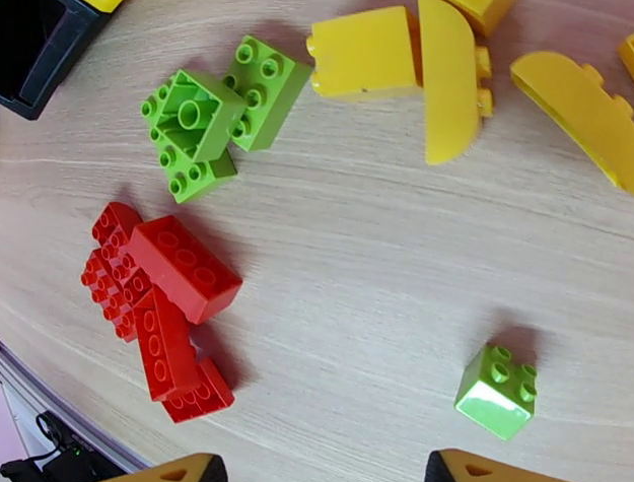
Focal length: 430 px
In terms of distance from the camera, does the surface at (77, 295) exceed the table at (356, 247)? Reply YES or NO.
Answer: YES
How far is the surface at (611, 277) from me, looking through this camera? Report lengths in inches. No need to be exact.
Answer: The surface at (611, 277) sits about 6in away.
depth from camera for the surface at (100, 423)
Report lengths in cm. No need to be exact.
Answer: Roughly 37cm from the viewpoint.
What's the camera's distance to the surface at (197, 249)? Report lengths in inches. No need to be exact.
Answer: Around 9in.
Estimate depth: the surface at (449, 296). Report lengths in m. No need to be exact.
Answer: 0.19m, roughly.
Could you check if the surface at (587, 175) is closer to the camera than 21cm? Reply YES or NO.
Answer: YES
